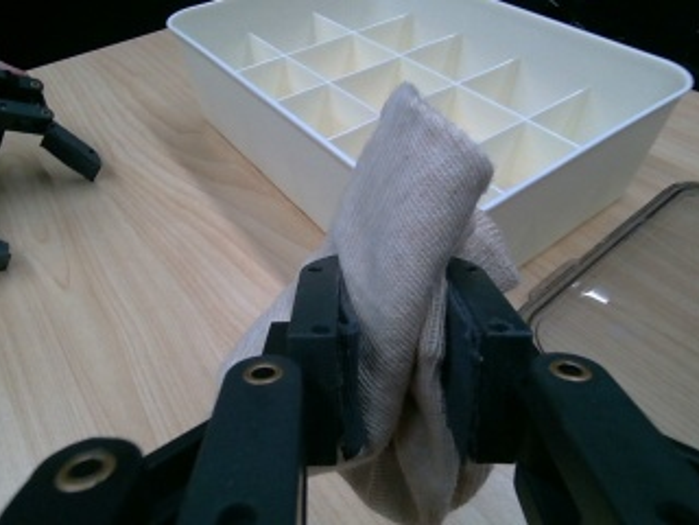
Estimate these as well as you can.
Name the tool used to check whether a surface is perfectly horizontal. A spirit level is used to check that.
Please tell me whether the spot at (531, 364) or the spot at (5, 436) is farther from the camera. the spot at (5, 436)
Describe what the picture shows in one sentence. A black robotic gripper holds a folded piece of beige-grey fabric above a light wooden table, with a white divided box behind it.
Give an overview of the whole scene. A black two-fingered gripper is pinching a bunched piece of beige-grey fabric over a light wood-grain surface. Behind it is a white open box split into many compartments, and a transparent lid-like object with a dark edge lies on the right. Part of another black mechanical device is visible at the left edge.
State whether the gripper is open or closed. The gripper is closed on a piece of fabric.
